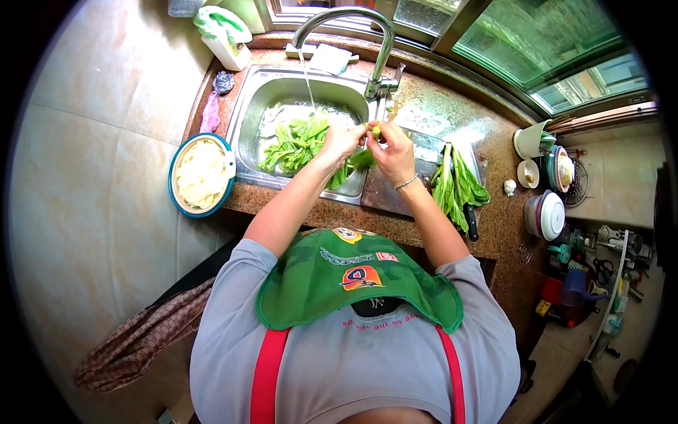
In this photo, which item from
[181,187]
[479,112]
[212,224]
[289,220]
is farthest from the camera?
[212,224]

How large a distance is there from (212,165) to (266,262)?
0.34 metres

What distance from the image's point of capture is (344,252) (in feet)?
1.24

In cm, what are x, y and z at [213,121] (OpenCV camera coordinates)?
(-38.6, -28.3, 52.5)

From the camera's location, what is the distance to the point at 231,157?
1.570ft

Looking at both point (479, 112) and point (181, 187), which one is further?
point (479, 112)

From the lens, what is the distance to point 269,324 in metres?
0.20

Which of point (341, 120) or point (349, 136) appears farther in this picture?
point (341, 120)

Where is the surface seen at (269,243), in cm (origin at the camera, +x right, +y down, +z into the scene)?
(-11.9, 4.6, 34.3)

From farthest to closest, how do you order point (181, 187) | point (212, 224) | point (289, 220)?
point (212, 224), point (181, 187), point (289, 220)

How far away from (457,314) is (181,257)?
78.9cm

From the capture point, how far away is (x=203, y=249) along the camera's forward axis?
75.0 centimetres

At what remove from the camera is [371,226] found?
1.948ft

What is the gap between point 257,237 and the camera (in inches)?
13.31

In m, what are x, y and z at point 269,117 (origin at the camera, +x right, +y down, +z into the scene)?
(-0.264, -0.360, 0.706)

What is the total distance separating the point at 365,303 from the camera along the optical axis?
0.852ft

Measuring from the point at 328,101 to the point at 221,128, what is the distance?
0.38 metres

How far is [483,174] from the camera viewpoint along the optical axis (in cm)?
55.9

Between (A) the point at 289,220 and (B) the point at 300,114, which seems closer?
(A) the point at 289,220

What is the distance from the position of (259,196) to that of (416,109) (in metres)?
0.53

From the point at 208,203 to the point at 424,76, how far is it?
741 millimetres

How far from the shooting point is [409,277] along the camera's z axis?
28.6 cm

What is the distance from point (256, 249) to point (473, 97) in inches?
30.73
